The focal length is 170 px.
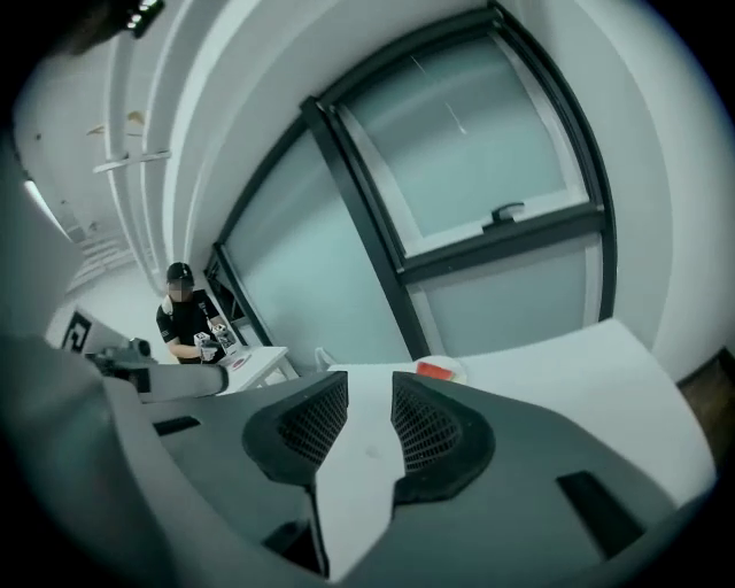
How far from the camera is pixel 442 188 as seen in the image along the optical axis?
0.565m

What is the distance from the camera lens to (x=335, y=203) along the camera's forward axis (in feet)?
2.514

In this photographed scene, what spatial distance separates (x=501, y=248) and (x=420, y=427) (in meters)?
0.651

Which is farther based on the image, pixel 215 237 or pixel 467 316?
pixel 215 237

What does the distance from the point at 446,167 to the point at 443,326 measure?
69.1cm

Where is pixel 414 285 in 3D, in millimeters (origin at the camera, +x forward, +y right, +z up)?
(779, 201, 22)

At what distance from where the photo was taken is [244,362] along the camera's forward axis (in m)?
0.857

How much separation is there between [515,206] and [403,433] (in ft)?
2.364

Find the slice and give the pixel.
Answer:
(435, 371)

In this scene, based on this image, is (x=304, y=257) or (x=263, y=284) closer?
(x=304, y=257)

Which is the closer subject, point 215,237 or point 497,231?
point 497,231

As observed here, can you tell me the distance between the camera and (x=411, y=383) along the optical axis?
3.23 inches

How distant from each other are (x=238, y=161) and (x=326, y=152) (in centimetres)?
56.3

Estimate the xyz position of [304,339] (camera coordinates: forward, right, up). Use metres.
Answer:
(1.402, -0.557, -0.421)

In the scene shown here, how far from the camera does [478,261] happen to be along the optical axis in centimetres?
56.5

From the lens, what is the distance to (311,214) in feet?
2.790

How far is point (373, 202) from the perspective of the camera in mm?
634

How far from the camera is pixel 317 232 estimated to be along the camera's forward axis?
2.894ft
